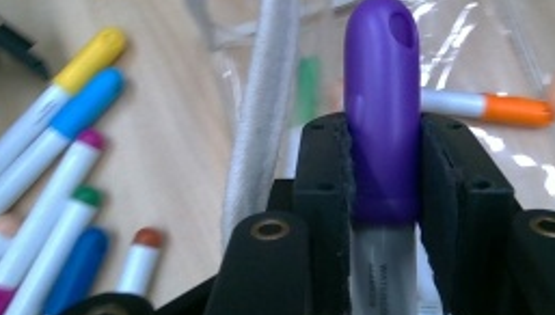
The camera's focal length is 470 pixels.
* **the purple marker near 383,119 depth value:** 10.4 centimetres
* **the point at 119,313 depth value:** 6.6 centimetres
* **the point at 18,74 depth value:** 30.1 centimetres
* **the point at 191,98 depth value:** 29.1 centimetres
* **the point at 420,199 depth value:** 10.4 centimetres
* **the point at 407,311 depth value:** 10.4 centimetres
